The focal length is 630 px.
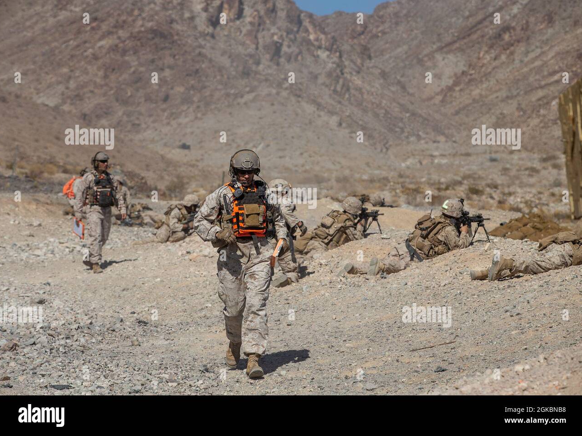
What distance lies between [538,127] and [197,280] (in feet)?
192

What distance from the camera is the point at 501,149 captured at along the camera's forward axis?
52343mm

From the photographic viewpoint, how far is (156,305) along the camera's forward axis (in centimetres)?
894

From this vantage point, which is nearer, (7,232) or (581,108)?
(581,108)

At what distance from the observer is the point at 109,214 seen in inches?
434

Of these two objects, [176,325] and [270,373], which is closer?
[270,373]

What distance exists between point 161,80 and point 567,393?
2112 inches

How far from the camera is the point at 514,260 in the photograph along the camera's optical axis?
24.4ft

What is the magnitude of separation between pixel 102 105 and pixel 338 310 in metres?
48.4

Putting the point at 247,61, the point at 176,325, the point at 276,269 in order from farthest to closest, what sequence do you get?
the point at 247,61, the point at 276,269, the point at 176,325

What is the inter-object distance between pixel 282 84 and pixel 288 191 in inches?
1893

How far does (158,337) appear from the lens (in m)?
7.28

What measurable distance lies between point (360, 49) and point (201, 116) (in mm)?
33122

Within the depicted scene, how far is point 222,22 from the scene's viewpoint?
199 feet

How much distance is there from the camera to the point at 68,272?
11.0 m

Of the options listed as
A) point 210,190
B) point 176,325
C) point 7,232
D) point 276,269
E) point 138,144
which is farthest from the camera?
point 138,144

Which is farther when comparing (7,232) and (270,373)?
(7,232)

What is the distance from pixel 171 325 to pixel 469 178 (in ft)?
101

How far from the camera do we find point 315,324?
7.38 m

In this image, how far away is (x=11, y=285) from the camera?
9.39 meters

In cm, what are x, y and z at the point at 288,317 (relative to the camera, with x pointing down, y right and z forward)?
(126, -3, 788)

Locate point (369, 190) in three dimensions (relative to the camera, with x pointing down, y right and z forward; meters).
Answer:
(-1.16, 3.29, 26.20)

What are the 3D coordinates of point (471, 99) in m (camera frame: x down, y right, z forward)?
(-13.98, 21.20, 73.59)
